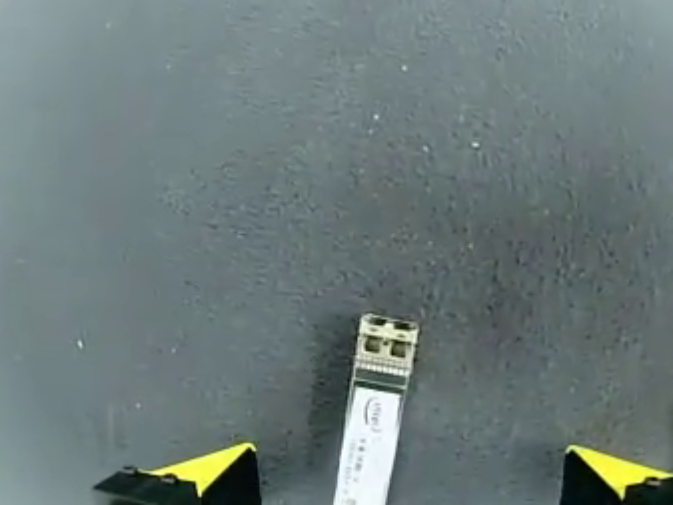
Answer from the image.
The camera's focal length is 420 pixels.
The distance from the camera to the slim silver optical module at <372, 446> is 3.8 in.
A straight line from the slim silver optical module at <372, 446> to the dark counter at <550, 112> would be 4.1 in long.
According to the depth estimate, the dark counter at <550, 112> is 4.1 in from the camera.
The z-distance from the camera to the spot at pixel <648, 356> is 3.6 in.
